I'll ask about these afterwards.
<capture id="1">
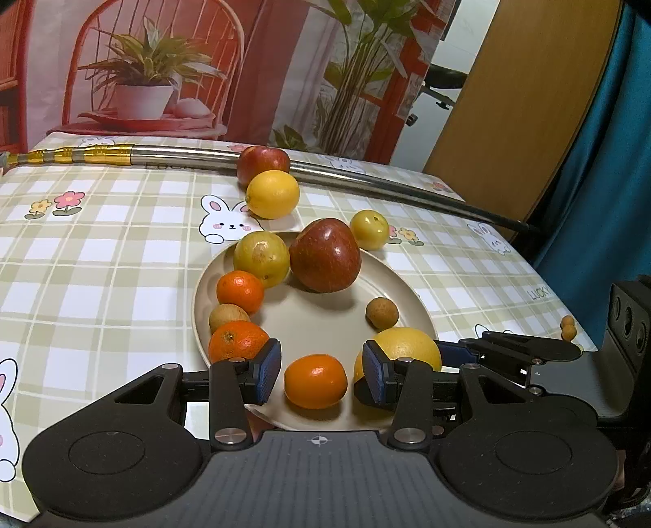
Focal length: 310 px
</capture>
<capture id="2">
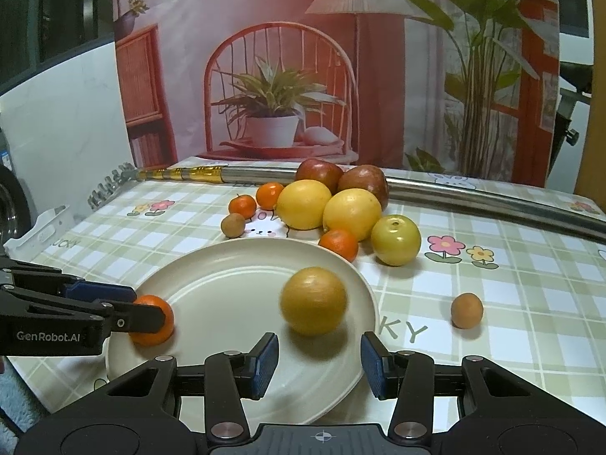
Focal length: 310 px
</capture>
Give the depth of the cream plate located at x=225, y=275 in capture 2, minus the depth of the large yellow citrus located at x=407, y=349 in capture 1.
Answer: 90mm.
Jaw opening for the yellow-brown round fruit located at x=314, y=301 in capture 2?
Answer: About 44mm.
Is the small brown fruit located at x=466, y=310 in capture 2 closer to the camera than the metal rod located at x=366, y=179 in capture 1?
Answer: Yes.
